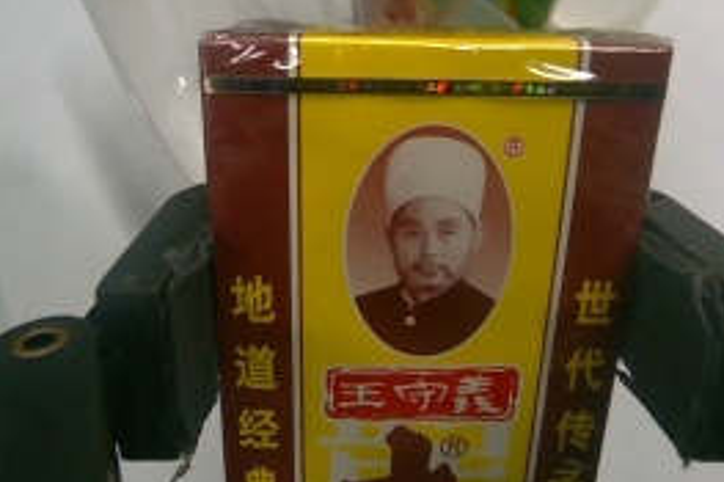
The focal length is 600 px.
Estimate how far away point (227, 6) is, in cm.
30.4
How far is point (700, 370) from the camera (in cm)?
6.9
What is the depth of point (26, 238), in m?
0.267
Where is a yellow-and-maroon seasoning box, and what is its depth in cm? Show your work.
Pixel: (430, 155)
Edge pixels: (216, 272), (631, 272)
Apparent size = 631 - 216 = 415 px
Real size ≈ 5.6 cm
Depth = focal length · real size / apparent size = 600 · 5.6 / 415 = 8.1 cm
